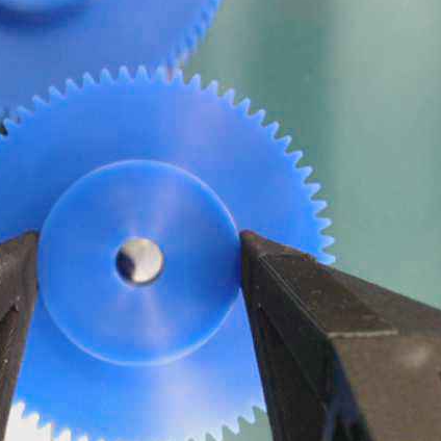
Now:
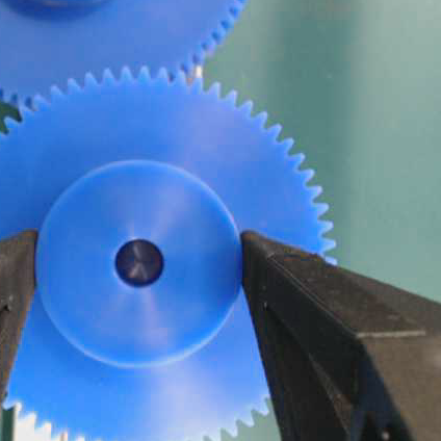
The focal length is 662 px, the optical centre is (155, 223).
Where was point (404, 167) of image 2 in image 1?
[376, 226]
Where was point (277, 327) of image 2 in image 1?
on the gripper
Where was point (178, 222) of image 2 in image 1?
moved
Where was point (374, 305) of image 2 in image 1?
on the gripper
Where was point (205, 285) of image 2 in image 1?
moved
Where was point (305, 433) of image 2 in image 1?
on the gripper
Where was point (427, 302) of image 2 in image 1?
on the gripper
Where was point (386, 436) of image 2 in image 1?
on the gripper
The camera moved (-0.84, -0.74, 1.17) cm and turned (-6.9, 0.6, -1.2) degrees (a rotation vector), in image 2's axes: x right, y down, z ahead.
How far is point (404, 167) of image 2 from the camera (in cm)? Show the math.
In image 1: (376, 226)
Lens distortion: small
Without the rotation = (376, 226) rotated by (6.9, -0.6, 1.2) degrees = (370, 151)
Disparity in x = 370 − 404 = -34 px
Pixels from centre = 370 − 155 = 215 px
Depth = (focal length × move right − pixels from centre × move ahead) / disparity = (662 × (-0.84) − 215 × 1.17) / (-34) = (-556.08 − 251.55) / (-34) = -807.63 / (-34) = 23.8 cm
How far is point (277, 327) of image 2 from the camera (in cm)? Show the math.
In image 1: it moves with the camera, so can't triangulate
Depth ≈ 14.0 cm
